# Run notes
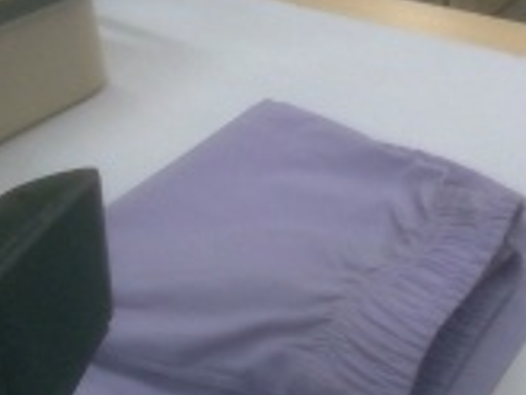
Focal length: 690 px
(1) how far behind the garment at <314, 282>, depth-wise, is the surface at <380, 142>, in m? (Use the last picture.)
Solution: 0.106 metres
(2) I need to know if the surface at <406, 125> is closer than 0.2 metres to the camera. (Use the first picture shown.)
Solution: nope
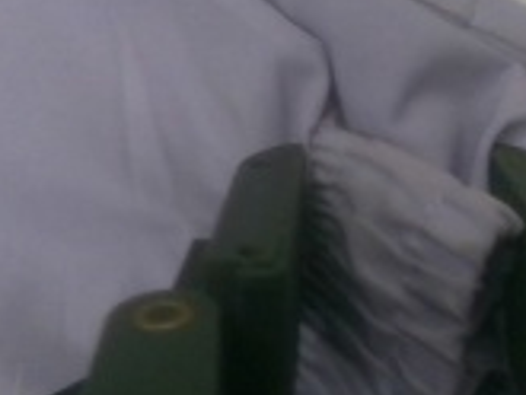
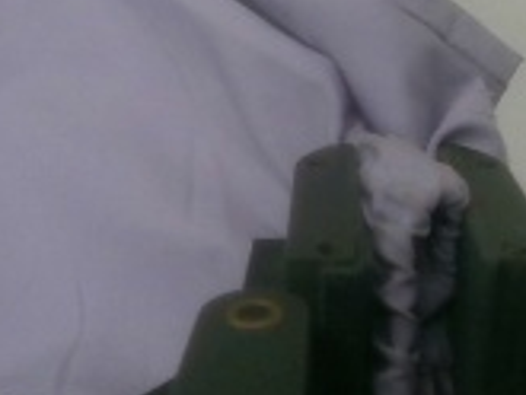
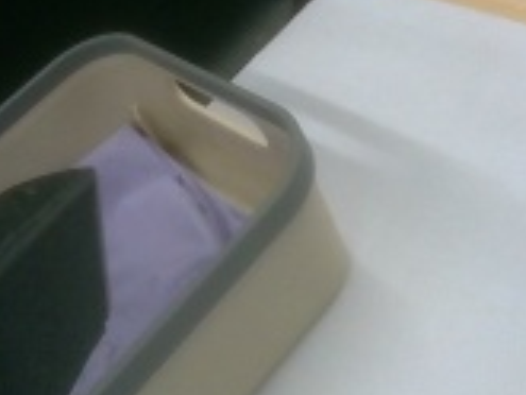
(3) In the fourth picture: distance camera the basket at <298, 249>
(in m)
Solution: 0.291 metres
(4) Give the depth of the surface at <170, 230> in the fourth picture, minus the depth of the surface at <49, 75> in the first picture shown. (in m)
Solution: -0.089 metres
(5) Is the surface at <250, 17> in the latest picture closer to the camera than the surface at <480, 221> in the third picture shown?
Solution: nope
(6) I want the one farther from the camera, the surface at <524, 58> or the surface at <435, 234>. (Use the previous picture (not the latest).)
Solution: the surface at <524, 58>
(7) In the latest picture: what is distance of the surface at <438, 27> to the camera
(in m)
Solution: 0.419 metres
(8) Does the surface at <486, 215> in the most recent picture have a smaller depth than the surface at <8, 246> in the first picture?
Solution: nope
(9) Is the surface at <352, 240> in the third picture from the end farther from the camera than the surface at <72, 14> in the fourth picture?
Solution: nope
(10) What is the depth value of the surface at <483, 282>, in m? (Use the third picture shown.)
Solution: 0.074 metres
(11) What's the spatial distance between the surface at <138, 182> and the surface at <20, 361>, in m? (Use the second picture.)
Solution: 0.036 metres
